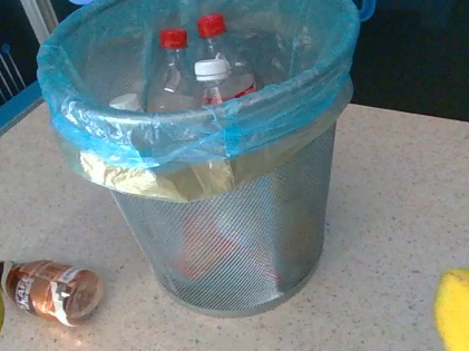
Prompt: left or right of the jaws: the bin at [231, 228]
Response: Right.

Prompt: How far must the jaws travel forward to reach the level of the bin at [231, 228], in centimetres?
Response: 21.0 centimetres.

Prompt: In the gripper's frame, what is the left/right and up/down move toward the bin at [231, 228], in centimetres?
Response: Right: 1.4 centimetres; down: 15.1 centimetres.

